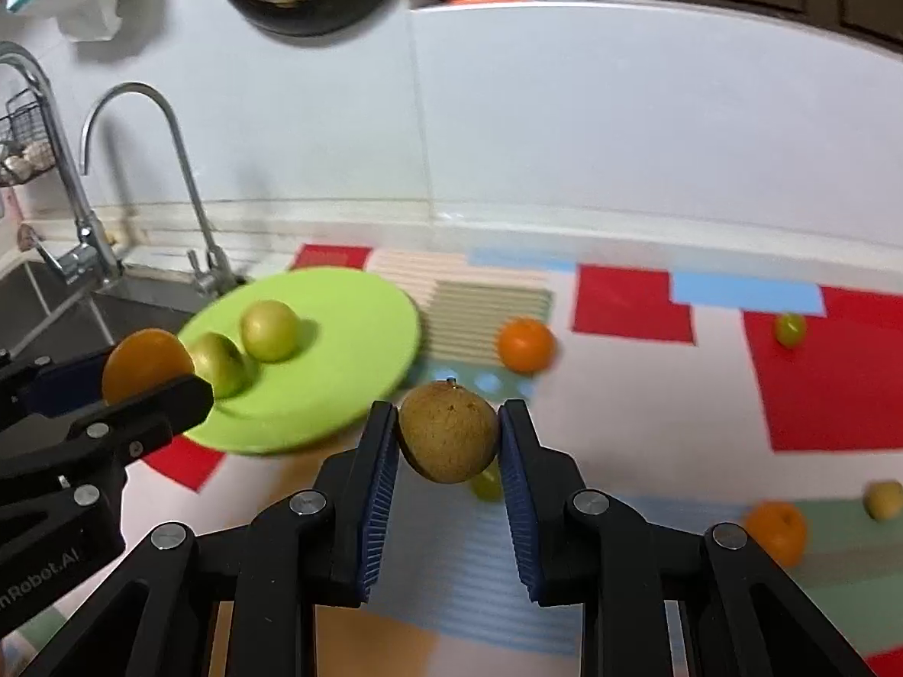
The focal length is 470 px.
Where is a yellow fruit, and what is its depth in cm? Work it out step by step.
Pixel: (446, 428)
Endpoints: (448, 379), (448, 483)
Size in pixels = 483 - 379 = 104 px
Actual size ≈ 2.5 cm
Distance = focal length · actual size / size in pixels = 470 · 2.5 / 104 = 11.3 cm
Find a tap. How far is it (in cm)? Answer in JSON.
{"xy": [217, 280], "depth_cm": 46.2}
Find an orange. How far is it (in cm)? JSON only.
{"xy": [149, 356], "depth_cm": 13.5}
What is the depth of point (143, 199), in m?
0.59
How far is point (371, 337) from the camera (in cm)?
36.6
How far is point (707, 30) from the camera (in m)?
0.29
